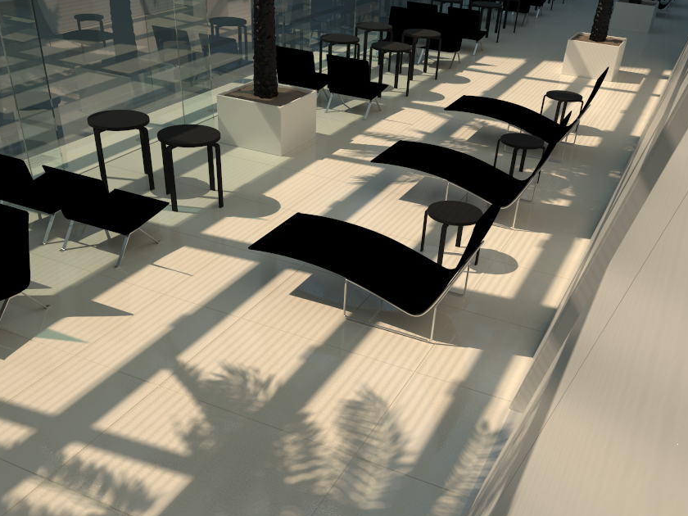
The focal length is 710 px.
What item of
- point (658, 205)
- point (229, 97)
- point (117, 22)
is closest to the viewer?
point (658, 205)

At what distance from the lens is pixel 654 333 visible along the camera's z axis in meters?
0.88

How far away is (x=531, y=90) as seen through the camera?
45.3 feet

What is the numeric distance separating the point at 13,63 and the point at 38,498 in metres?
5.18

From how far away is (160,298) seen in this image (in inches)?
256

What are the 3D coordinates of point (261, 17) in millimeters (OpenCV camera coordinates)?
(-1051, -3034, 9784)

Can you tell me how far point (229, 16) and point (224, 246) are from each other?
5.08m

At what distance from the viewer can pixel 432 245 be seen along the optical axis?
776 cm

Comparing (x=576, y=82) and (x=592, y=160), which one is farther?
(x=576, y=82)

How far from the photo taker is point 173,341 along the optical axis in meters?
5.89

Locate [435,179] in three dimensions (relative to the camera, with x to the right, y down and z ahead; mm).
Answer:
(1184, -991, 9492)

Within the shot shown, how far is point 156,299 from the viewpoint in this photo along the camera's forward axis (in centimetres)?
649

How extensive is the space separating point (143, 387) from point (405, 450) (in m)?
2.03

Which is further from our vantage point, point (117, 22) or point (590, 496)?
point (117, 22)

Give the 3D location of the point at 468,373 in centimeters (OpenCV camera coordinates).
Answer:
(101, 92, 567)

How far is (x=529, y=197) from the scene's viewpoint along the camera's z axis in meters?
9.10

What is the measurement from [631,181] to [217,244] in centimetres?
425

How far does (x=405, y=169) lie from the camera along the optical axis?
9759 millimetres

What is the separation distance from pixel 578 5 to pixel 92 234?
20012mm

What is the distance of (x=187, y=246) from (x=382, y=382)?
2.93 meters

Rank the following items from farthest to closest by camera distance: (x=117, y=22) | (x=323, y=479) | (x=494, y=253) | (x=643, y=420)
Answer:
(x=117, y=22)
(x=494, y=253)
(x=323, y=479)
(x=643, y=420)

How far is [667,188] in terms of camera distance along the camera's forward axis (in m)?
1.81

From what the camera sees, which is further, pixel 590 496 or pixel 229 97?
pixel 229 97
